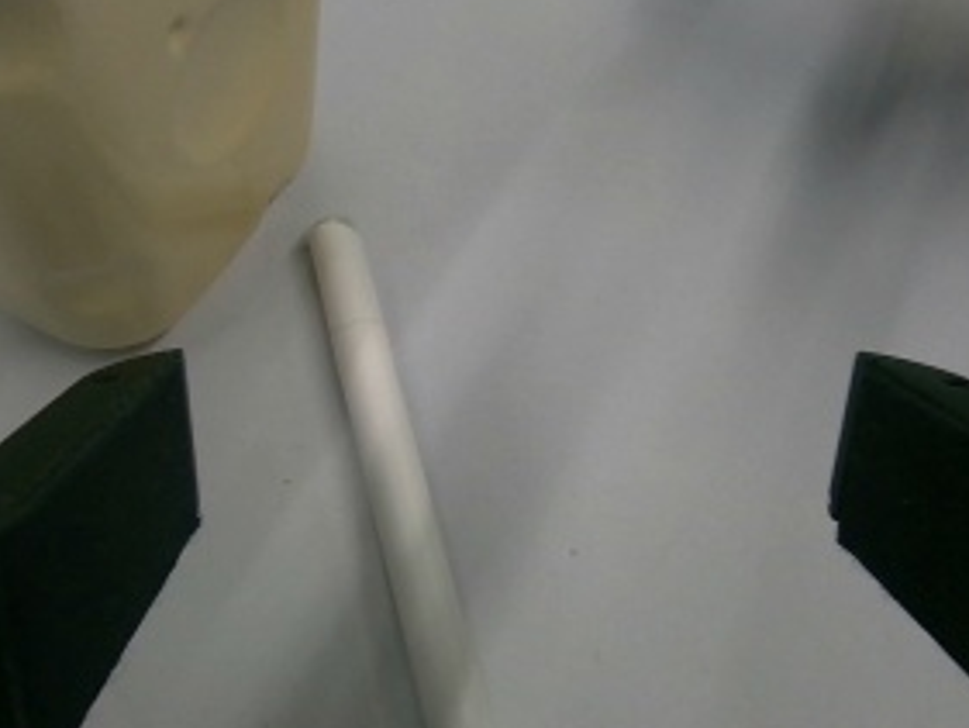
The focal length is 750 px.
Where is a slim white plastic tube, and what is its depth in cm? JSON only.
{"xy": [418, 574], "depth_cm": 15.0}
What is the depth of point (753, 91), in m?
0.237
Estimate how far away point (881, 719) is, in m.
0.167
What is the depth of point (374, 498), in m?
0.158
